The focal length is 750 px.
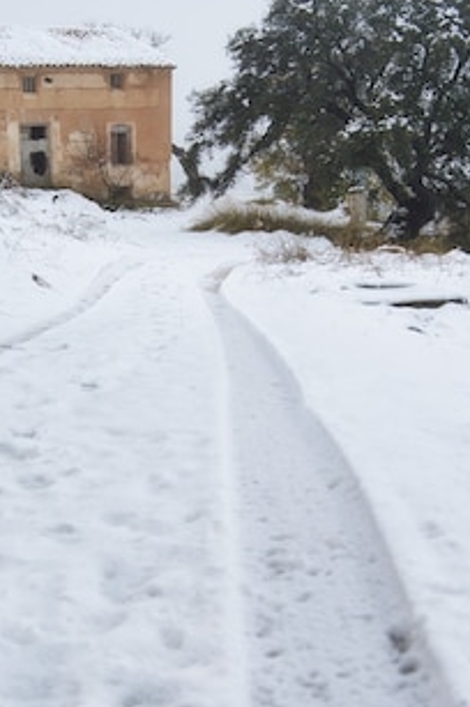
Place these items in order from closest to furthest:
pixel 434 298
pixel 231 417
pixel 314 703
pixel 314 703 → pixel 231 417 → pixel 434 298

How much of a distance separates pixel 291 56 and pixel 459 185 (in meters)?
6.12

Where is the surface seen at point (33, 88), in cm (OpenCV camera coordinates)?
(-706, -928, 2579)

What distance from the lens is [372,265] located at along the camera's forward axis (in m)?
11.0

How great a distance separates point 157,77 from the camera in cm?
2739

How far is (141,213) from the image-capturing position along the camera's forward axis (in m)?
25.5

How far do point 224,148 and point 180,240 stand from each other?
251 inches

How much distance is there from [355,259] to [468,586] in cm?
996

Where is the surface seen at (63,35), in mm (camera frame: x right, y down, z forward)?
(-6728, -12449, 28905)

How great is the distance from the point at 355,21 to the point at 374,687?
68.9 ft

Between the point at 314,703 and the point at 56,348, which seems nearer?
the point at 314,703

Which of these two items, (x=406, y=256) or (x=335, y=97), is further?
(x=335, y=97)

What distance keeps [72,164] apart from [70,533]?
82.6 feet

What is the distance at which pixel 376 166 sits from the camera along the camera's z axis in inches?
743

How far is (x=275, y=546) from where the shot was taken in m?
2.98

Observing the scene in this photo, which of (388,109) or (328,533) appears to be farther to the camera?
(388,109)

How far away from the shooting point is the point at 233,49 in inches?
887

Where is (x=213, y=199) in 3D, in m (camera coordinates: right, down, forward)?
(-0.74, -5.03, 24.23)

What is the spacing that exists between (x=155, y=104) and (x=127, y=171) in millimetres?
2725

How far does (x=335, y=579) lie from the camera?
2752 mm

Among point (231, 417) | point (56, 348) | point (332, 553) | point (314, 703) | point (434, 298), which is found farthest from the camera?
point (434, 298)

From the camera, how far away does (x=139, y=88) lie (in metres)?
27.2

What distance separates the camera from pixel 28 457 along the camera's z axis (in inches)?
145
